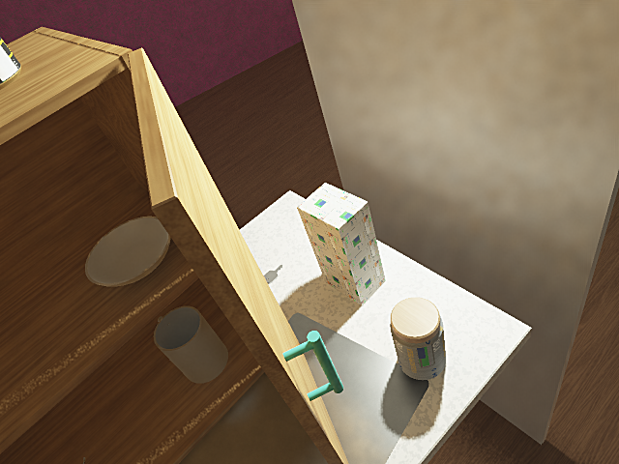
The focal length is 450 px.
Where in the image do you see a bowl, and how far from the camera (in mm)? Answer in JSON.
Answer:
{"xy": [128, 252], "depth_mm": 592}

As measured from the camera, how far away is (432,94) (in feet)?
2.37

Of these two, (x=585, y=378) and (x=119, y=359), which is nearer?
(x=119, y=359)

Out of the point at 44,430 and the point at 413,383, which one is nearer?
the point at 413,383

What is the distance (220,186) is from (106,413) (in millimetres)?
1848

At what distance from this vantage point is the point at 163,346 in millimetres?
690

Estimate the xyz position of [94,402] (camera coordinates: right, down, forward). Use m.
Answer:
(-0.356, 0.282, 0.747)

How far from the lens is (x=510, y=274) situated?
2.840 ft

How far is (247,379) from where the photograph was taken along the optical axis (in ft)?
2.31

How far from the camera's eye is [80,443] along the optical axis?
2.301 ft

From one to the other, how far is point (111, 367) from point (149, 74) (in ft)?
1.99

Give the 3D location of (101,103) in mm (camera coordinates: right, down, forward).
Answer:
(-250, -154, 543)

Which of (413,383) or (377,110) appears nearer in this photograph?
(413,383)

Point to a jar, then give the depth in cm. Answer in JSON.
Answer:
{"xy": [418, 337], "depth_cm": 56.3}

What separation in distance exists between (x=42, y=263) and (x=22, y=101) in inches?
12.87

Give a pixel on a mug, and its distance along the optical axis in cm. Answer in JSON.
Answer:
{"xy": [198, 352], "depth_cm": 67.0}

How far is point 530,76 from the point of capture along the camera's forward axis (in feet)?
1.89

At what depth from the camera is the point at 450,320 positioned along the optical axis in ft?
2.28

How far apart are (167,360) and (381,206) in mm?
581

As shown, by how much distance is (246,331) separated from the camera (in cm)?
30.3

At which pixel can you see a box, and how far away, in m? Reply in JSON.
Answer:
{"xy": [343, 242], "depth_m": 0.646}
